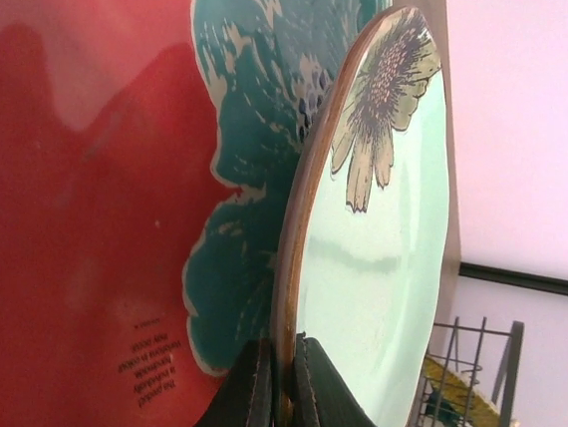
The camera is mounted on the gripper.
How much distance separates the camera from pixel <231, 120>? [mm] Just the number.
122
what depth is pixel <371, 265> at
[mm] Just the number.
184
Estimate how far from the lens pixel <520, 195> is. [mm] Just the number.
696
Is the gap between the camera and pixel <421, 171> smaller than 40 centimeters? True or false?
True.
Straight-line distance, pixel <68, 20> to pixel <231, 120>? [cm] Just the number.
5.4
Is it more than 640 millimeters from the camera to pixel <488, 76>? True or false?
False.
